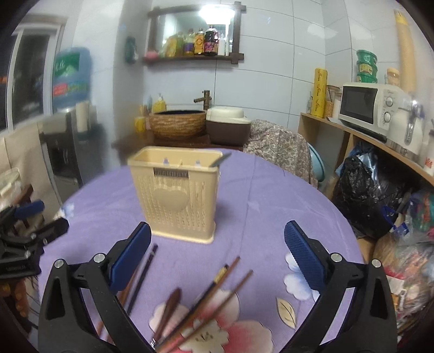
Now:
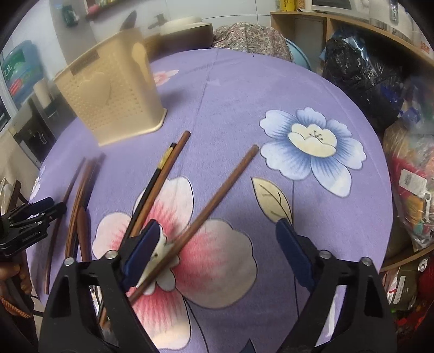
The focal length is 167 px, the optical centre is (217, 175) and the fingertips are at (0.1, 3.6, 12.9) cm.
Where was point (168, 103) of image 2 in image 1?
[217, 216]
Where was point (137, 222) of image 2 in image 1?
[194, 313]
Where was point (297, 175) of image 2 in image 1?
[303, 297]
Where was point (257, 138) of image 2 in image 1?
[283, 269]
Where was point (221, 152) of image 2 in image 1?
[259, 276]
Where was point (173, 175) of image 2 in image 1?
[225, 287]
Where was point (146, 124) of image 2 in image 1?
[201, 237]
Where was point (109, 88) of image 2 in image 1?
[185, 205]
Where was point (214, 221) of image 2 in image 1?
[251, 321]
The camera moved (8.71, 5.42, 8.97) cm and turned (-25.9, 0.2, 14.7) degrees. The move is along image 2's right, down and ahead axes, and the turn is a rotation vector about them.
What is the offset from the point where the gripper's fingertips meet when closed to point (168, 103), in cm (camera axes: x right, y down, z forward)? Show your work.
In image 1: (217, 216)
Lens distortion: too large to triangulate
Estimated depth ≈ 27.5 cm
Right of the camera ≈ -8.9 cm
Down from the camera ≈ -13.1 cm
From the fingertips = (right, down, depth) - fingertips = (-8.9, -13.1, 27.5) - (0.1, 3.6, 12.9) = (-9.0, -16.7, 14.6) cm
Between the fingers? no
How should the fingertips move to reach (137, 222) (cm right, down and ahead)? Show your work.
In image 1: (194, 313)
Lens distortion: too large to triangulate
Estimated depth ≈ 14.0 cm
Right of the camera ≈ -7.6 cm
Down from the camera ≈ 4.4 cm
From the fingertips = (right, down, depth) - fingertips = (-7.6, 4.4, 14.0) - (0.1, 3.6, 12.9) = (-7.7, 0.8, 1.1) cm
Between the fingers? no
